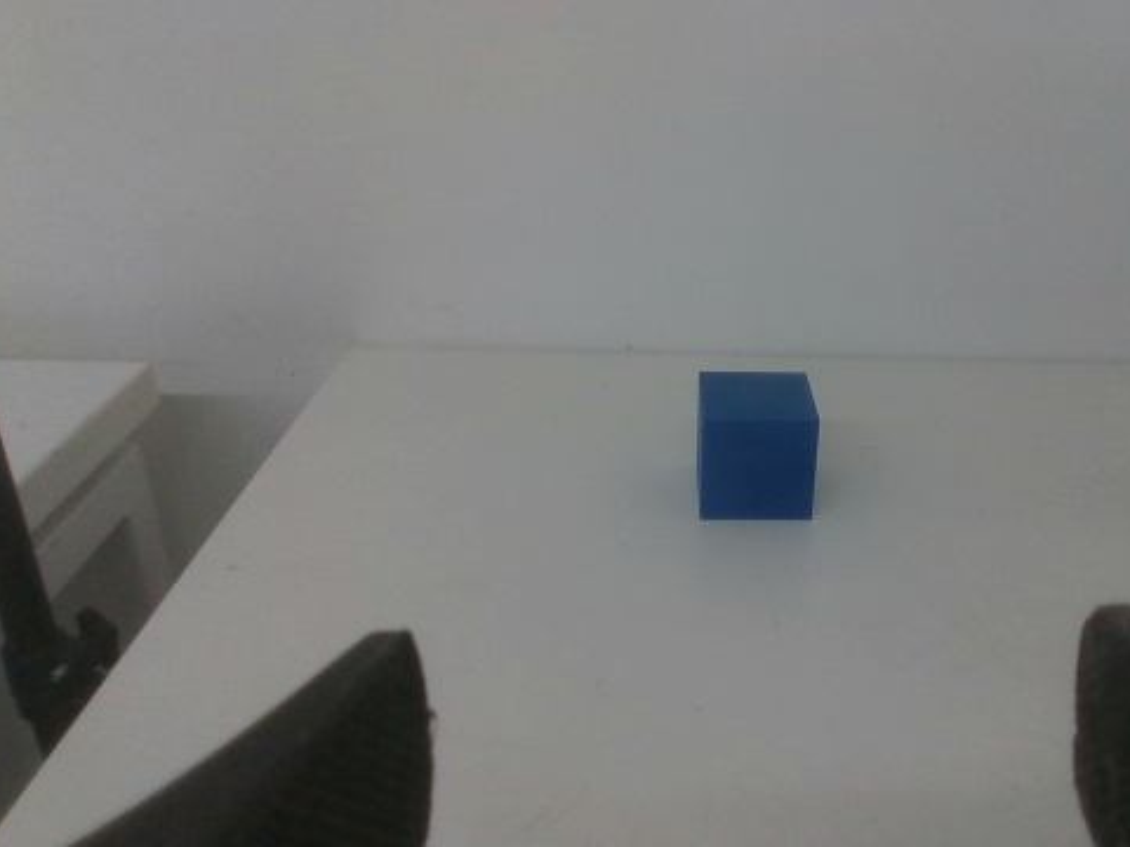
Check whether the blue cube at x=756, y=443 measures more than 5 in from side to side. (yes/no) No.
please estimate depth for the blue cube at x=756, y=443 Roughly 18.4 in from the viewpoint.
